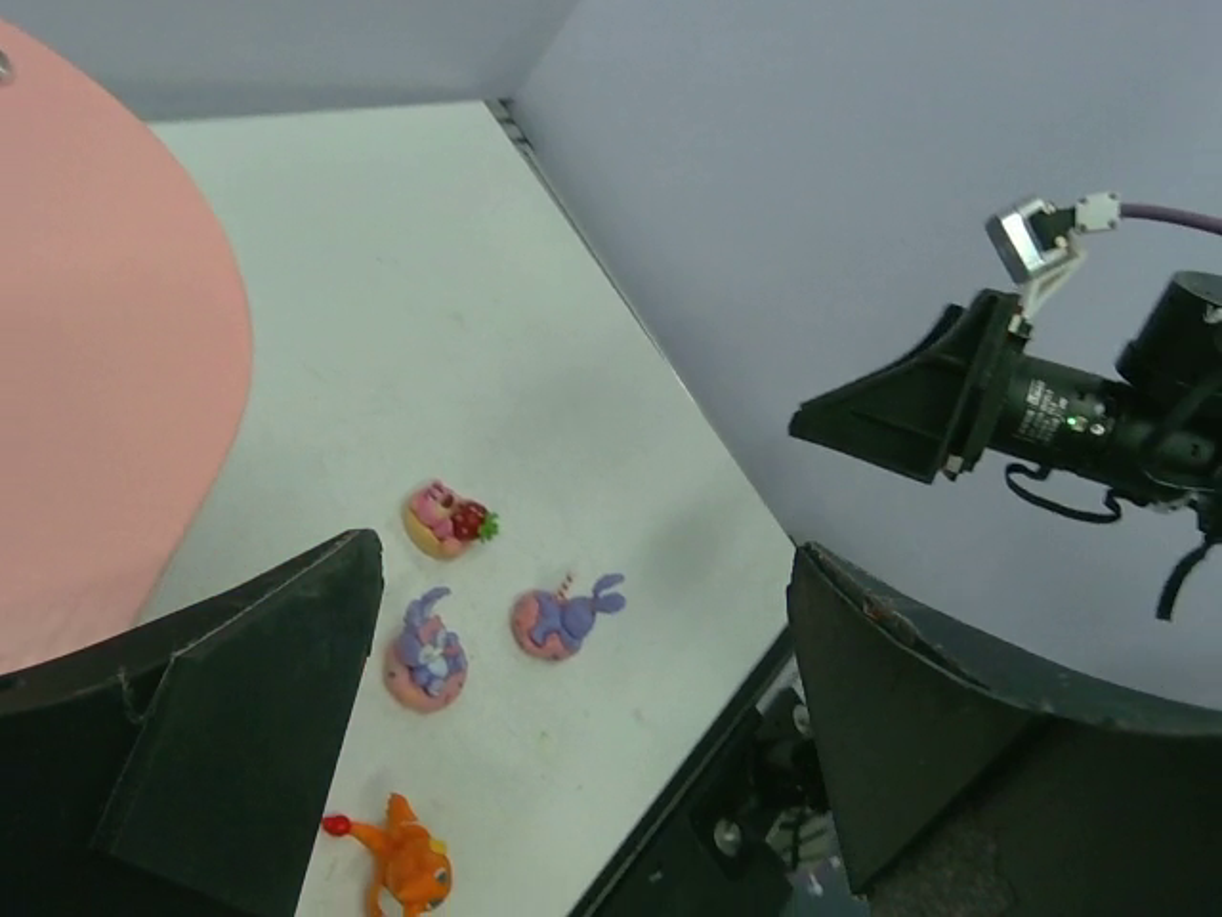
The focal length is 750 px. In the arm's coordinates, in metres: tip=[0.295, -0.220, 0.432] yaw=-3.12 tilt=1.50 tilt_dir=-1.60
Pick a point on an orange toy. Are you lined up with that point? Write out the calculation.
Orange toy: at (409, 858)
Spot straight below the gripper: (183, 819)
Gap right in the image ~ 0.124 m
Gap up in the image ~ -0.014 m
Image right, in the arm's axes = (cos(yaw), sin(yaw)) = (cos(-3.12), sin(-3.12)) = (-1.000, -0.022)
Image up, in the arm's axes = (-sin(yaw), cos(yaw)) = (0.022, -1.000)
Move = gap right * image right + gap up * image up = 0.124 * (-1.000, -0.022) + (-0.014) * (0.022, -1.000) = (-0.124, 0.011) m
Target = tip + move = (0.295, -0.220) + (-0.124, 0.011) = (0.171, -0.209) m
Distance to move = sqrt((-0.124)**2 + 0.011**2) = 0.124 m
Lined up (within 0.02 m)? 0.124 >= 0.02, so no
